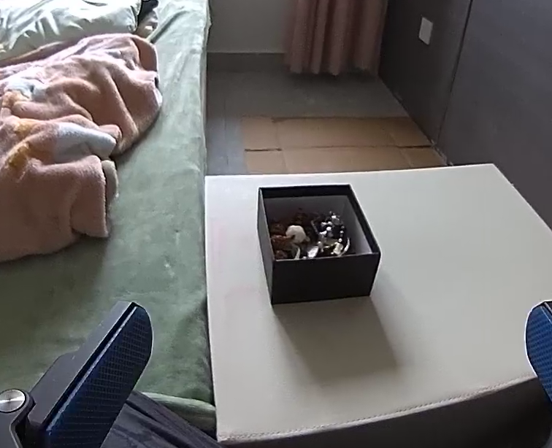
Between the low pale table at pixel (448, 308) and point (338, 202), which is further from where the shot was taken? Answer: point (338, 202)
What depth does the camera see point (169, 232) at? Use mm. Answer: 504
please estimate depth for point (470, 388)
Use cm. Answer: 34.6
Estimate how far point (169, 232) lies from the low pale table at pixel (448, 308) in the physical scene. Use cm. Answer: 31.3
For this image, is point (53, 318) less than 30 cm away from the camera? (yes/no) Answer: No
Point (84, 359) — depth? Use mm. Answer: 93
